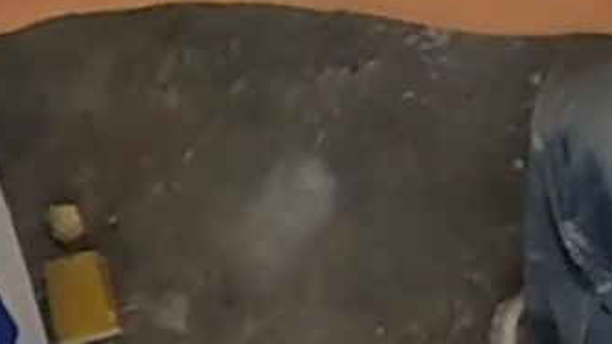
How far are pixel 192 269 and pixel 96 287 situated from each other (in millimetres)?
95

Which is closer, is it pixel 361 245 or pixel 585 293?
pixel 585 293

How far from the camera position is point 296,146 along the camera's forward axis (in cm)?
102.2

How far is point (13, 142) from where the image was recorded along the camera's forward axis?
97.3cm

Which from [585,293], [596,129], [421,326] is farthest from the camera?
[421,326]

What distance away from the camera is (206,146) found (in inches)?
39.93

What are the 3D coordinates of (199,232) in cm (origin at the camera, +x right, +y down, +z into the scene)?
(-10.0, 5.7, 99.8)

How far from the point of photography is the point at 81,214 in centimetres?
98.2

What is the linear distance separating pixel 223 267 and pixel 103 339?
0.408ft

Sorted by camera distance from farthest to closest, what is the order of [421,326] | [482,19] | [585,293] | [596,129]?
[421,326]
[585,293]
[596,129]
[482,19]

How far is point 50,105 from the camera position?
0.981 metres

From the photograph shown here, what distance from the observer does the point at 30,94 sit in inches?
38.37

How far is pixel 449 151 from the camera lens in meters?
1.017

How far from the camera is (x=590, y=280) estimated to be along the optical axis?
61.7 centimetres

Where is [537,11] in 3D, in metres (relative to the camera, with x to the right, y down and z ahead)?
(0.086, -0.059, 0.401)

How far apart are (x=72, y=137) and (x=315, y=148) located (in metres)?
0.228

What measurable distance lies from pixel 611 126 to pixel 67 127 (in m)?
0.576

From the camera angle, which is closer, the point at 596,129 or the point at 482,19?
the point at 482,19

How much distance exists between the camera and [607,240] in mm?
591

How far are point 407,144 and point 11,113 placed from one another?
369 mm

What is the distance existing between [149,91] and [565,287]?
495mm

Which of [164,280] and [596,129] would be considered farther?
[164,280]

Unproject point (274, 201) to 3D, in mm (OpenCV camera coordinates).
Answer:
(-29, 28, 999)
